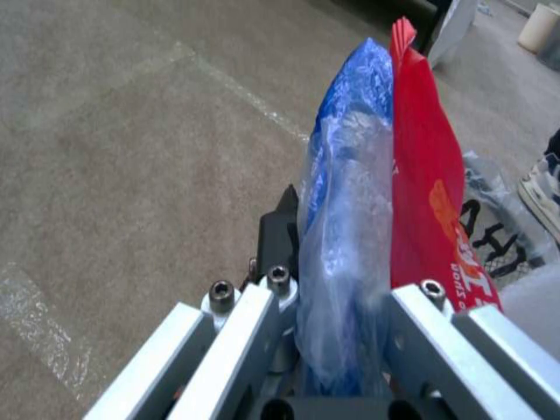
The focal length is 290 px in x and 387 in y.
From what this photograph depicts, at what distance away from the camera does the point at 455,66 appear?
1.544 metres

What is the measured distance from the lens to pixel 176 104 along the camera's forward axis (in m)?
0.683

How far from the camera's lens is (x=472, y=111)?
123.9cm

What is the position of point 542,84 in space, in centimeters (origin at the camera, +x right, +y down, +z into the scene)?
(176.4, -62.9, 188.3)

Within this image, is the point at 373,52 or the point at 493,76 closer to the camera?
the point at 373,52

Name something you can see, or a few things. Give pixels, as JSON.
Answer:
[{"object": "clear blue-edged bag", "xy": [350, 233]}]

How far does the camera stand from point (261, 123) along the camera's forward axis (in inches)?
29.01

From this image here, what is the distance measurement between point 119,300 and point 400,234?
1.363 feet

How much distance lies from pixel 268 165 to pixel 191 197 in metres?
0.191

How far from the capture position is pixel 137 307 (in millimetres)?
405

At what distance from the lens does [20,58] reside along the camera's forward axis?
24.34 inches

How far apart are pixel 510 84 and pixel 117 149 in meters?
2.073

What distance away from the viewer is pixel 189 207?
526 millimetres

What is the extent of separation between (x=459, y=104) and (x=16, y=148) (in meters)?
1.493

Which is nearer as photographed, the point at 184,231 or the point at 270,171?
the point at 184,231

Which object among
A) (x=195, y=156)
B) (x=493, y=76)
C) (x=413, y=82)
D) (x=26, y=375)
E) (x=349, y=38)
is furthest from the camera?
(x=493, y=76)

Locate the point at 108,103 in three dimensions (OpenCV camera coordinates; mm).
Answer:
(-377, -176, 619)

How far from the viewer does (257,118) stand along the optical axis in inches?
29.33
